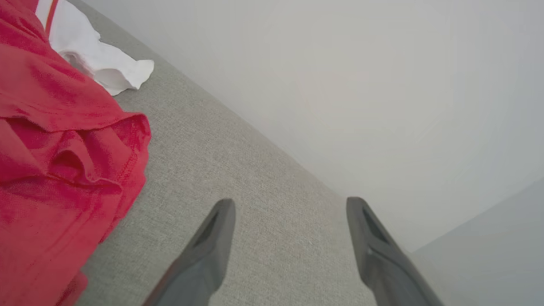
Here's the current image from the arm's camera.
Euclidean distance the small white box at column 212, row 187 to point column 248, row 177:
Not in the image.
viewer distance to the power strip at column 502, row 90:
Power strip not found.
